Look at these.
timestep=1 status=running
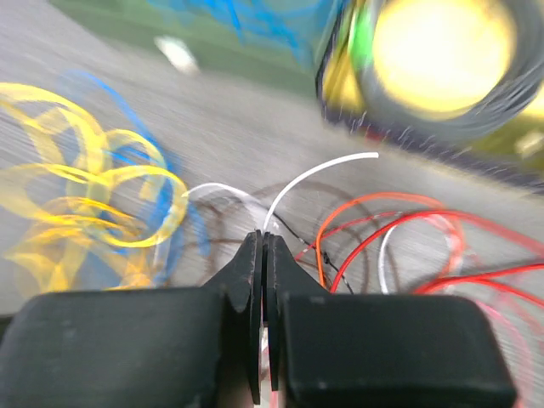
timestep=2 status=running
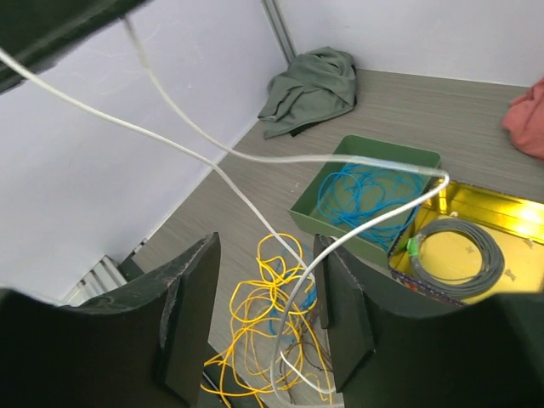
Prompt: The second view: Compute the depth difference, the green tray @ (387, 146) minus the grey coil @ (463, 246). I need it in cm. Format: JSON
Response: {"estimate_cm": 11.0}

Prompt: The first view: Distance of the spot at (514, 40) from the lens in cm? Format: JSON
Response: {"estimate_cm": 21.0}

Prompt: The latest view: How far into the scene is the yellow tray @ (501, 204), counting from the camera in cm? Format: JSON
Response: {"estimate_cm": 46.2}

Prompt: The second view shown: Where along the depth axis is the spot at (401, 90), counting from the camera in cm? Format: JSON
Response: {"estimate_cm": 72.7}

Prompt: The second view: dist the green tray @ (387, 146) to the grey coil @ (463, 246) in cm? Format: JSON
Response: {"estimate_cm": 21.0}

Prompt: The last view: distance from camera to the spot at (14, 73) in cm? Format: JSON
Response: {"estimate_cm": 10.1}

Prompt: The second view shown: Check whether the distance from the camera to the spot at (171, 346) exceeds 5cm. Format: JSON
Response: {"estimate": true}

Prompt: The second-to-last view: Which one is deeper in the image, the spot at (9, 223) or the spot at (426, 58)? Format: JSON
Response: {"estimate": "spot at (9, 223)"}

